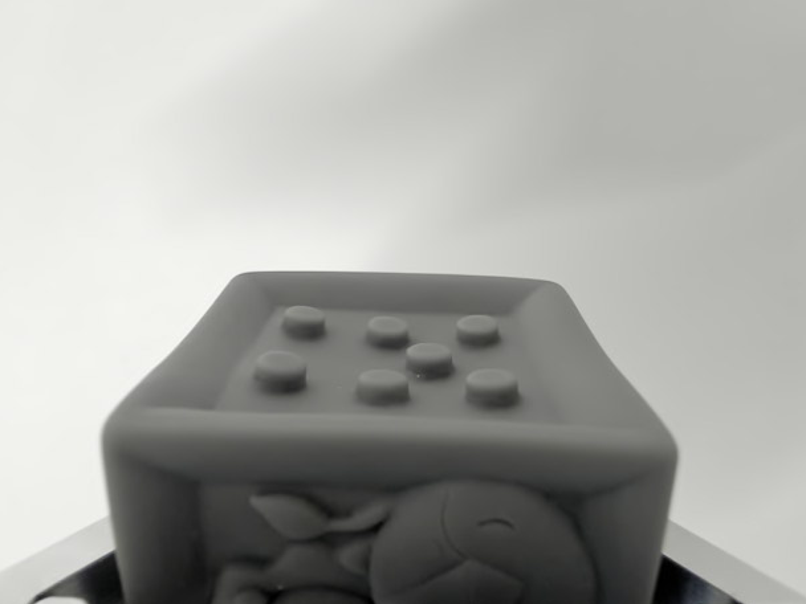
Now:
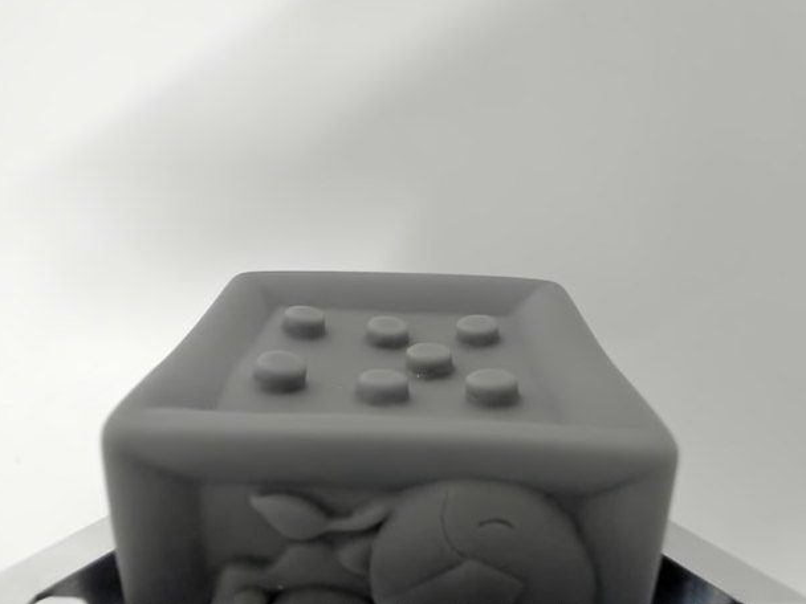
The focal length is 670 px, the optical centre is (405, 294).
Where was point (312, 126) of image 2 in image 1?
[339, 118]
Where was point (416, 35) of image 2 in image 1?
[411, 56]
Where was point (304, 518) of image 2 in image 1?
moved
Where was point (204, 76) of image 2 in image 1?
[267, 84]
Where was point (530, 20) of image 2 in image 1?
[487, 46]
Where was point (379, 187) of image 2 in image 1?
[385, 160]
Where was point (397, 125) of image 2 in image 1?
[397, 117]
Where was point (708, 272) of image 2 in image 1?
[614, 220]
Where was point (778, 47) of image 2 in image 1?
[656, 63]
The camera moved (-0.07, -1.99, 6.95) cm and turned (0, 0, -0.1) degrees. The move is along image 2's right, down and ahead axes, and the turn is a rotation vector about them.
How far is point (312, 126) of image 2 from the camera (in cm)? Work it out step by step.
Same point in image 1: (339, 118)
Lens distortion: small
With the camera's turn undone = (339, 118) rotated by (0, 0, 0.1) degrees = (339, 118)
Disparity in x = 339 − 312 = 27 px
Pixels from centre = 339 − 405 = -66 px
Depth = (focal length × move right − pixels from centre × move ahead) / disparity = (670 × (-0.07) − (-66) × 6.95) / 27 = (-46.9 − (-458.7)) / 27 = 411.8 / 27 = 15.3 cm
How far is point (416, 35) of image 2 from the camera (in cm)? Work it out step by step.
Same point in image 1: (411, 56)
Lens distortion: small
With the camera's turn undone = (411, 56) rotated by (0, 0, 0.1) degrees = (411, 56)
Disparity in y = 56 − 35 = 21 px
Pixels from centre = 56 − 294 = -238 px
Depth = (focal length × move down − pixels from centre × move ahead) / disparity = (670 × (-1.99) − (-238) × 6.95) / 21 = (-1333.3 − (-1654.1)) / 21 = 320.8 / 21 = 15.3 cm
